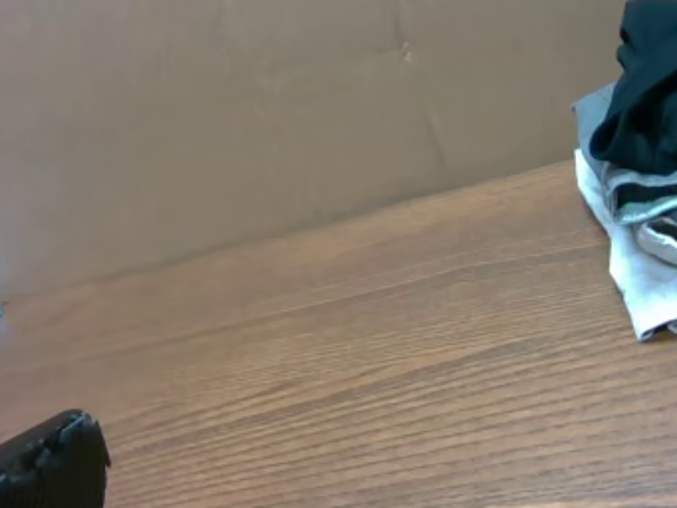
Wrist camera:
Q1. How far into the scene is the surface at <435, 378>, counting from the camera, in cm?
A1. 40.2 cm

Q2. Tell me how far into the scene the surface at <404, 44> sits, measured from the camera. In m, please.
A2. 0.581 m

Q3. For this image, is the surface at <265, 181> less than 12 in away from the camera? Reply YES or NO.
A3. NO

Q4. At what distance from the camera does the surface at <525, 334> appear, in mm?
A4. 402 mm

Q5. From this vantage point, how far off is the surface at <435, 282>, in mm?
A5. 499 mm

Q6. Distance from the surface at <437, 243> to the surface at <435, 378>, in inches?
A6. 6.9 in

